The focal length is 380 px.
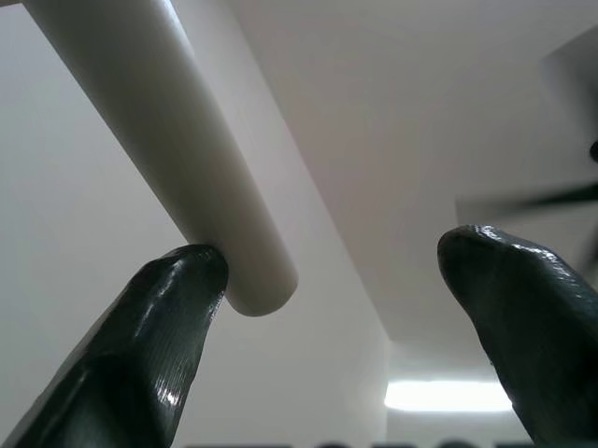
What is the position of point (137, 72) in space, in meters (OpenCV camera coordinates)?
(-0.033, -0.030, 0.079)

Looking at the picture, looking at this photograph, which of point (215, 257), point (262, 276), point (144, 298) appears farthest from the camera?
point (262, 276)

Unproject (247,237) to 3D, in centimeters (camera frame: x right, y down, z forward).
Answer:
(-1.3, 0.6, 10.1)

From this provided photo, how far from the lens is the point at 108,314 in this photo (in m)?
0.06

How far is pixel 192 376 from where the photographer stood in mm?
76

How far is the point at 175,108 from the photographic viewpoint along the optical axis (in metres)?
0.08

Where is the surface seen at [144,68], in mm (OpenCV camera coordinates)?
(-31, -31, 78)

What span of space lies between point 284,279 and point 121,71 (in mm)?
69

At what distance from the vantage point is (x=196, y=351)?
81 mm

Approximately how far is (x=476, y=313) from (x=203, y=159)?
73 millimetres

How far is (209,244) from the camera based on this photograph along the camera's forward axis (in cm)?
9.8

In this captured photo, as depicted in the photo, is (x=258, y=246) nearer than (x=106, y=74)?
No

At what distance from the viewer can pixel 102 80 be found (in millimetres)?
82

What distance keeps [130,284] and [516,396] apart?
7.7cm

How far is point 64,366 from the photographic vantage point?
61 mm

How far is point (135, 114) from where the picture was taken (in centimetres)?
8.4

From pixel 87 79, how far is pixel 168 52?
2.0cm

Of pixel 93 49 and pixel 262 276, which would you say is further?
pixel 262 276

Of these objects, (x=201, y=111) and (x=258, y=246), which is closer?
(x=201, y=111)

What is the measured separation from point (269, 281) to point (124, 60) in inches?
2.62

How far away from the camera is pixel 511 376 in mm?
74

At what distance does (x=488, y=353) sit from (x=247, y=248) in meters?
0.06

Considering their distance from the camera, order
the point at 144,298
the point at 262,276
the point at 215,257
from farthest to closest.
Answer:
the point at 262,276 > the point at 215,257 > the point at 144,298
